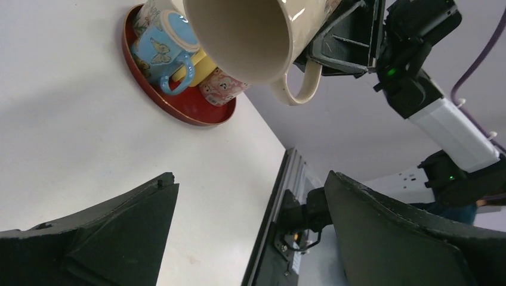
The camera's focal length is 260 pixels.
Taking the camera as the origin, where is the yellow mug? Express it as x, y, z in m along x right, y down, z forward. (-0.108, -0.165, 0.536)
